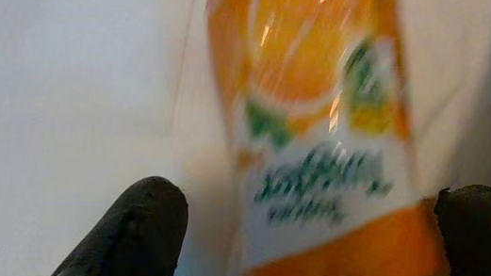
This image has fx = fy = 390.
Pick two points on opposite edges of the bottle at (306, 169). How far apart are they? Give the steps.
Real size ≈ 4.2 cm
Opposite edges: (237, 179), (410, 155)
Apparent size = sqrt((410 - 237)^2 + (179 - 155)^2) = 175 px
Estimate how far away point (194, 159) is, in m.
0.130
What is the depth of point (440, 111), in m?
0.129
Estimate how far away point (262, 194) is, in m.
0.089
